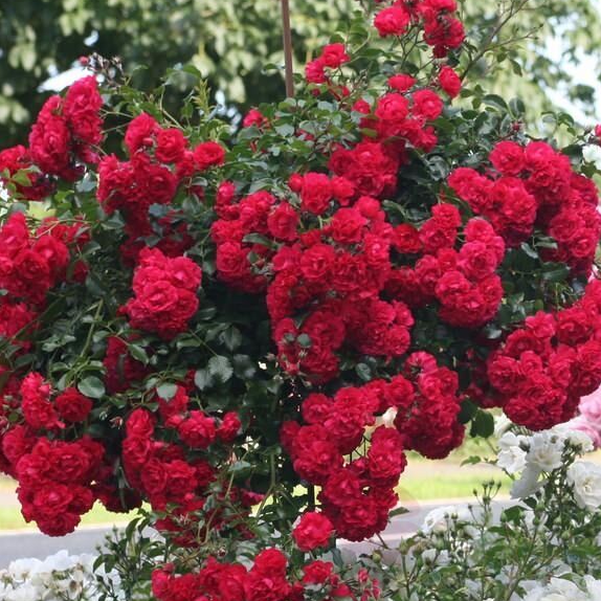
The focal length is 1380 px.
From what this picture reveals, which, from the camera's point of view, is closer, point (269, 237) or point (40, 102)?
point (269, 237)

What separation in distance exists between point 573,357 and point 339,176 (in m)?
0.63

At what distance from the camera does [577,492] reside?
306cm

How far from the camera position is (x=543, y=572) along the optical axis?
3040 millimetres

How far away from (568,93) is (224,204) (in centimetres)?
920

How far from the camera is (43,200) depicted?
3.27 metres

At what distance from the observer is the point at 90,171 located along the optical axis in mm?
3228

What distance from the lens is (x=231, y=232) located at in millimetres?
2841

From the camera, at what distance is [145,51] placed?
9886 millimetres

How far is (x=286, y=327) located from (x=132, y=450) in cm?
40

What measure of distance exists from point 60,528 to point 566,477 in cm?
112

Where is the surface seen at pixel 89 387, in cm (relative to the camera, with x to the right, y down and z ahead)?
(-43, 18, 281)

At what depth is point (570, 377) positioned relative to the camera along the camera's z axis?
2917mm

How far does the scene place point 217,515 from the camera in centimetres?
287

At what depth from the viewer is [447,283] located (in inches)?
111

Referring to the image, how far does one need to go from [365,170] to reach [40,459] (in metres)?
0.91

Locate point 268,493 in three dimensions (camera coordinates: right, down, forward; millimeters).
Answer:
(-68, 412, 2937)

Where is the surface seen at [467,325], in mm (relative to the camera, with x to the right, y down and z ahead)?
(359, 53, 2966)

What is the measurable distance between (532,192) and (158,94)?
924mm

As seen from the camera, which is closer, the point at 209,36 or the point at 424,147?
the point at 424,147
